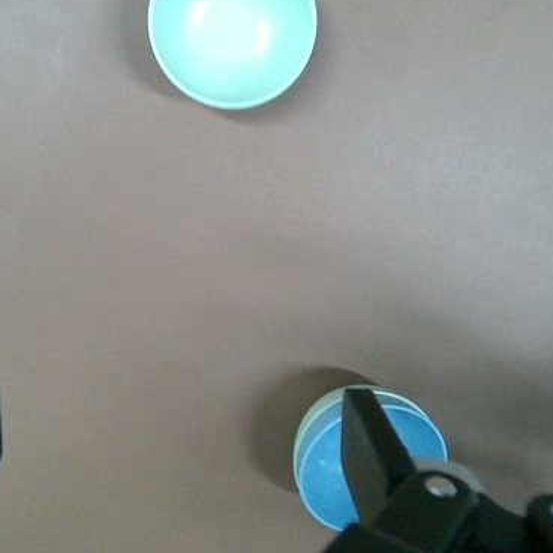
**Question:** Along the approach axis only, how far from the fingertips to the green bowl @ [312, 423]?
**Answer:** 13.2 inches forward.

